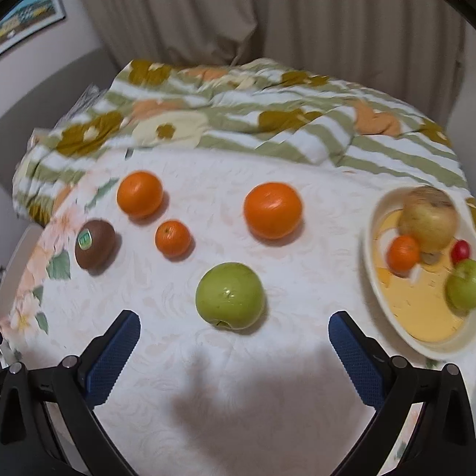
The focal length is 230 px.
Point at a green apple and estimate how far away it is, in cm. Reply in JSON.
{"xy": [230, 295], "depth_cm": 15.8}
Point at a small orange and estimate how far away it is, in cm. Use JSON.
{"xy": [404, 253], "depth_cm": 16.5}
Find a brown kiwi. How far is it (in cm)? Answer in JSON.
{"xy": [95, 244], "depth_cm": 21.6}
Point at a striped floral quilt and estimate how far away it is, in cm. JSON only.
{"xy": [268, 121], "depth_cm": 58.7}
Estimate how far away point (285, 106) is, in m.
0.655
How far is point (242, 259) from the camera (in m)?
0.222
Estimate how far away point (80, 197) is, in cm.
31.2
